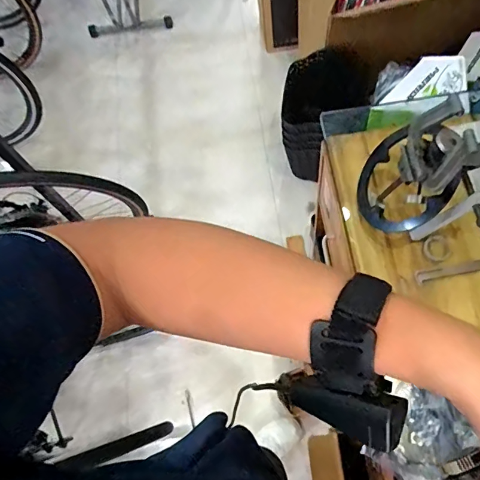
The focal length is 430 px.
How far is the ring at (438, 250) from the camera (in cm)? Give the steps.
Edges: (422, 251), (451, 251)
Real size ≈ 4.9 cm
Size in pixels = 451 − 422 = 29 px
Distance = focal length × real size / size in pixels = 430 × 4.9 / 29 = 72.7 cm
